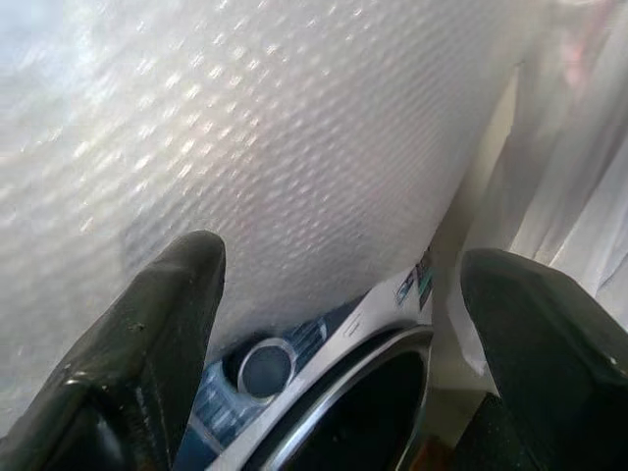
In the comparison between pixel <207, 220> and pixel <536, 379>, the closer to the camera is pixel <536, 379>.
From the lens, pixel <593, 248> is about 38.2cm away.
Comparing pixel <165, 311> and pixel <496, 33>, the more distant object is pixel <496, 33>.
